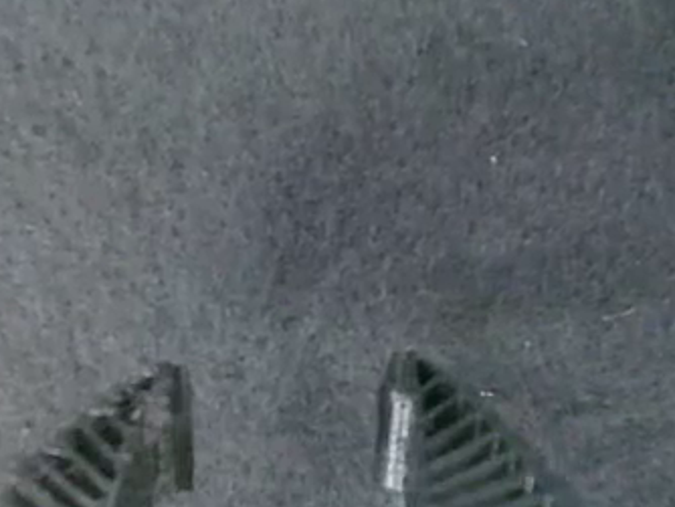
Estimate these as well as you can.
the depth at point [148, 263]?
A: 3.5 cm
B: 13.8 cm
C: 7.0 cm
D: 27.5 cm
B: 13.8 cm
Along the viewing direction, how far away is point [306, 25]?
A: 7.8 cm
B: 13.2 cm
C: 4.7 cm
D: 2.8 cm
B: 13.2 cm
What is the depth value of point [583, 467]?
A: 14.6 cm
B: 27.7 cm
C: 52.3 cm
D: 98.7 cm
A: 14.6 cm
